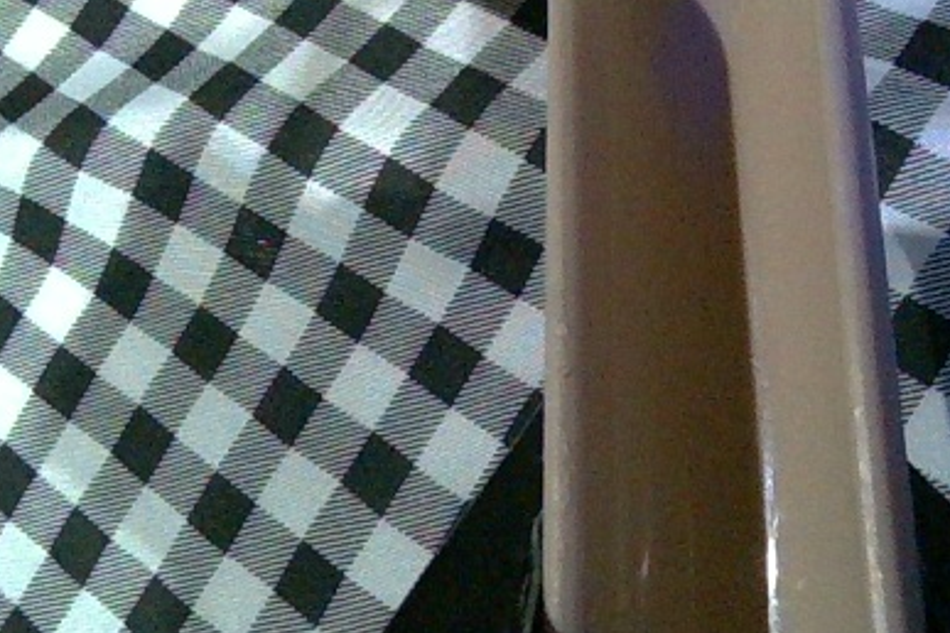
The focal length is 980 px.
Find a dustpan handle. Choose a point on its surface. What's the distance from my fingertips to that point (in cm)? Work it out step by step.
Where the fingertips would meet: at (695, 427), depth ≈ 10.2 cm
Dustpan handle: at (735, 607), depth ≈ 8.3 cm
Ahead = object depth − fingertip depth = 8.3 − 10.2 = -1.9 cm
Right of the fingertips ≈ 0.2 cm
Down from the fingertips ≈ 1.1 cm
Total distance = √(ahead² + right² + down²) = √((-1.9)² + 0.2² + 1.1²) = 2.2 cm
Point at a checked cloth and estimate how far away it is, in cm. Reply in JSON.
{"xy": [187, 182], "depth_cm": 17.3}
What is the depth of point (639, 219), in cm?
9.2
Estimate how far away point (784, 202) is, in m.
0.087
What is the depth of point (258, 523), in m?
0.161
